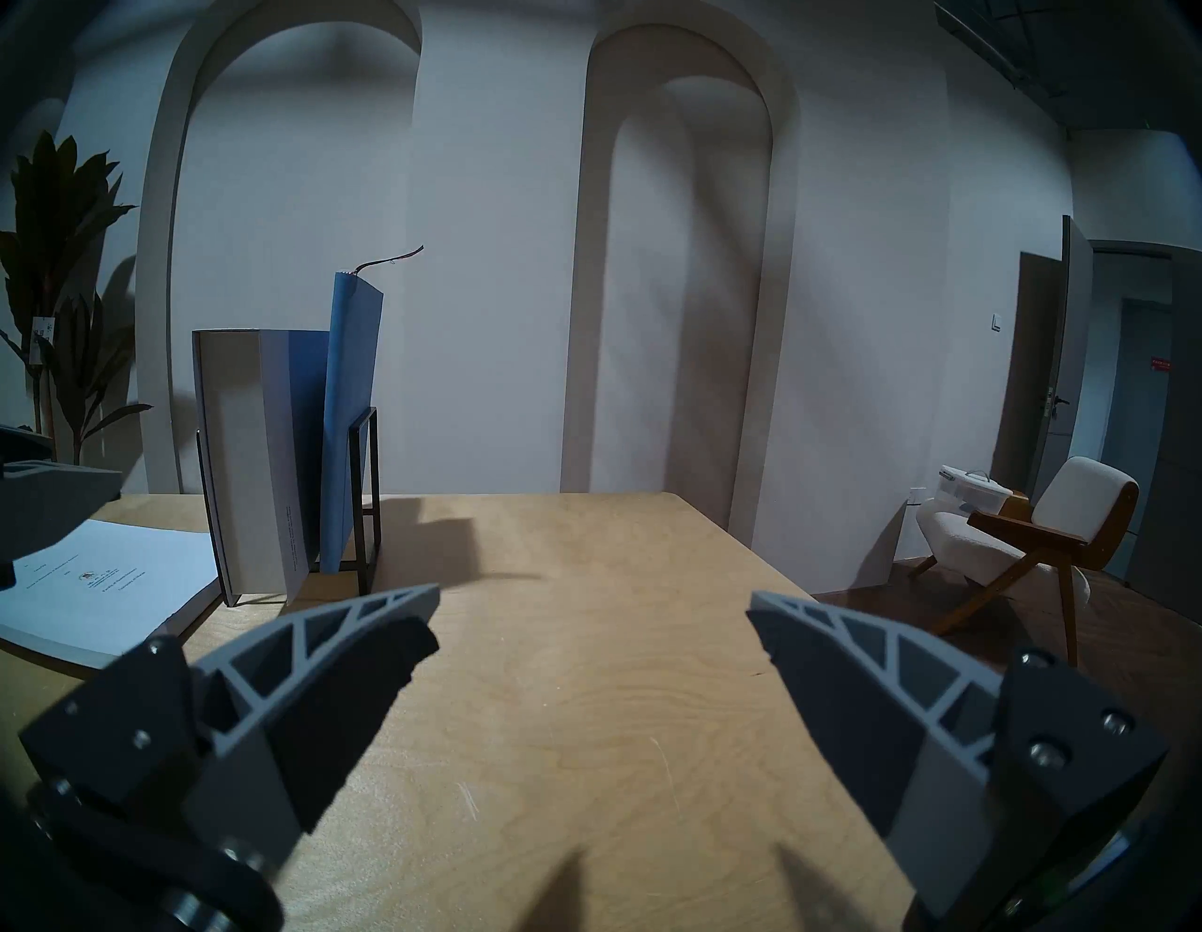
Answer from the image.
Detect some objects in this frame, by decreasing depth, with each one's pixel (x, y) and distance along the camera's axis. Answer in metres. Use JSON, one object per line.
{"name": "white box", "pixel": [970, 493], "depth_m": 1.737}
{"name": "black metal bookend", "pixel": [360, 564], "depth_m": 0.352}
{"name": "blue book", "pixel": [308, 350], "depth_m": 0.307}
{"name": "blue book", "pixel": [357, 306], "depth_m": 0.295}
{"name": "thick white book", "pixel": [259, 393], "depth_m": 0.238}

